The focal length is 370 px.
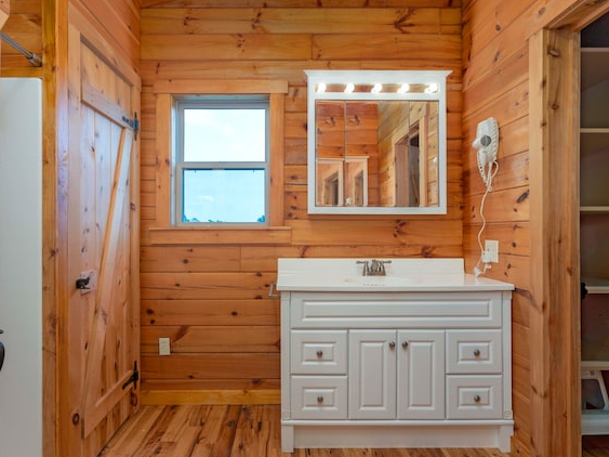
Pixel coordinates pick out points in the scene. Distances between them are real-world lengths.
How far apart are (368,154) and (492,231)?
2.84ft

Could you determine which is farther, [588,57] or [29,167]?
[588,57]

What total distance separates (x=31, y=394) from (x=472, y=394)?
2.04 m

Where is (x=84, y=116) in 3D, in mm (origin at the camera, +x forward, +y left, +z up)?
(1747, 1057, 539)

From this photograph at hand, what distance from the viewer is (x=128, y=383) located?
224 centimetres

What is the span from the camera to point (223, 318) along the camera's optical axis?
7.98 ft

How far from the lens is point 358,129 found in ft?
7.85

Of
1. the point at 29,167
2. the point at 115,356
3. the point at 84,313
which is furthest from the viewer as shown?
the point at 115,356

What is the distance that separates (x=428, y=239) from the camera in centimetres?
249

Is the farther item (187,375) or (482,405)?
(187,375)

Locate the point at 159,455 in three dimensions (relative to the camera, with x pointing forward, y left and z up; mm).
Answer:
(1890, 751, -1173)

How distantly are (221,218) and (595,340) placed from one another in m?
2.33

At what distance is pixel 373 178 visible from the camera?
240cm

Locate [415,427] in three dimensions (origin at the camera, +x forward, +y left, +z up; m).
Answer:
(1.97, -0.59, -1.06)

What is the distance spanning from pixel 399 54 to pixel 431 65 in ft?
0.73

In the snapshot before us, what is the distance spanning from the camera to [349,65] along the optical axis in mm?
2467

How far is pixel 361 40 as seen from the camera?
2470mm

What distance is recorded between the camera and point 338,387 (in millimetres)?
1922

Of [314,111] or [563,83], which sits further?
[314,111]

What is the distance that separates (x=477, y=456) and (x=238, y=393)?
4.67 ft

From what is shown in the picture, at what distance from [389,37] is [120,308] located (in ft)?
7.97

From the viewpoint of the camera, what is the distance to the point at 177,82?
2.42 metres

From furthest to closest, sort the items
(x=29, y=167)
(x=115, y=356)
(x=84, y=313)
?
(x=115, y=356) → (x=84, y=313) → (x=29, y=167)
